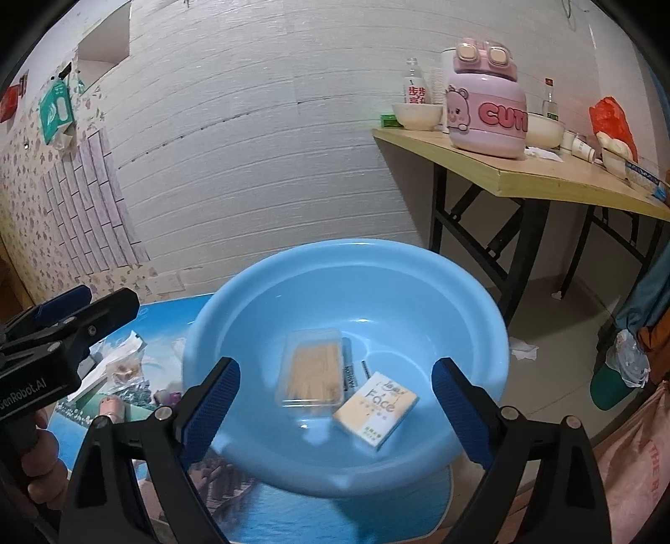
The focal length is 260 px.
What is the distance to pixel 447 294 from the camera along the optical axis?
0.23m

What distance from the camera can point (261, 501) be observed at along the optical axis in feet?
0.50

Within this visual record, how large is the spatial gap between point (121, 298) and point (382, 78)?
77.9 centimetres

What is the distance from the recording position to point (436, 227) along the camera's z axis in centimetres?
71.8

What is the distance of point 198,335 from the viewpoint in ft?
0.62

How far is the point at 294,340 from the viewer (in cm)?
28.2

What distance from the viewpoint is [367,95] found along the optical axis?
570 millimetres

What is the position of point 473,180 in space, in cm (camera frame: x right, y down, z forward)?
(13.9, -10.8, 21.6)

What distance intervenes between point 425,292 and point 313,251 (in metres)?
0.13

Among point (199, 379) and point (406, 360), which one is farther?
point (406, 360)

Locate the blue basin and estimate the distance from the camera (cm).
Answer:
(348,473), 10.4 cm

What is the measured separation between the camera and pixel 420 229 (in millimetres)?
846

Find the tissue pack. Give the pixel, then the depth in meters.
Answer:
(376, 406), 0.197 meters

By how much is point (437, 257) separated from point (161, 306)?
459mm

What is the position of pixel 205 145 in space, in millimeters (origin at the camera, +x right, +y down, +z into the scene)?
(-397, -431, 622)

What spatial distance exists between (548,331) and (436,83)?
3.528 ft

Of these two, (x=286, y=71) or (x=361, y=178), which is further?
(x=361, y=178)

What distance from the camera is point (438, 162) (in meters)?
0.28

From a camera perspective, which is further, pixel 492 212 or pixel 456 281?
pixel 492 212
